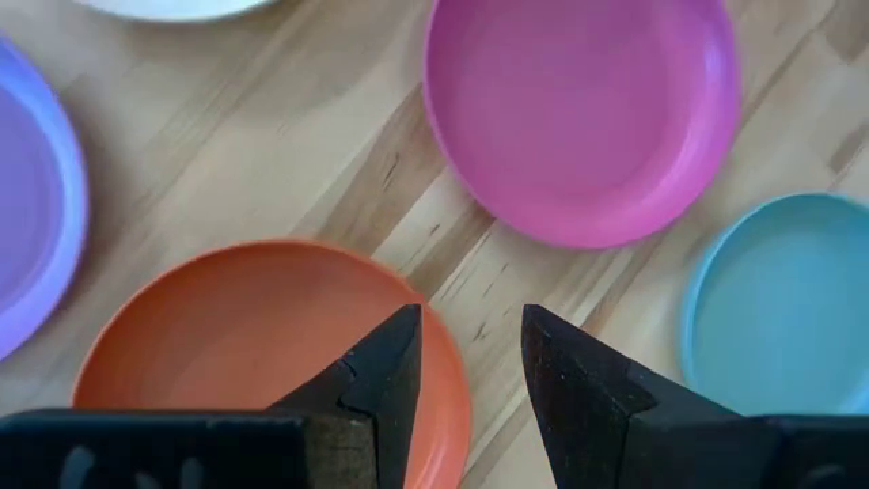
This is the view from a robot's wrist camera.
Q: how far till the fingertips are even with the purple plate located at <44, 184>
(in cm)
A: Something like 12.4 centimetres.
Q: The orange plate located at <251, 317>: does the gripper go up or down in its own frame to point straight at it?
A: Move the gripper down.
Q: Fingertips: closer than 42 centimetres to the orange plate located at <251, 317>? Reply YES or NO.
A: YES
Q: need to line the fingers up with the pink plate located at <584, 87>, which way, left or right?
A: I'd say right.
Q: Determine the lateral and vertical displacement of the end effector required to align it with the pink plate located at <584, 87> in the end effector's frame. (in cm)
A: Shift 8.2 centimetres right and 5.6 centimetres up.
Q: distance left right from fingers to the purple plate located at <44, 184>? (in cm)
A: 21.2 centimetres left, more or less.
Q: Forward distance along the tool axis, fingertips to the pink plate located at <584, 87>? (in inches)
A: Something like 7.8 inches.
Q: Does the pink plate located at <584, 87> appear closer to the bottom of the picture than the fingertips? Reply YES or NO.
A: NO.
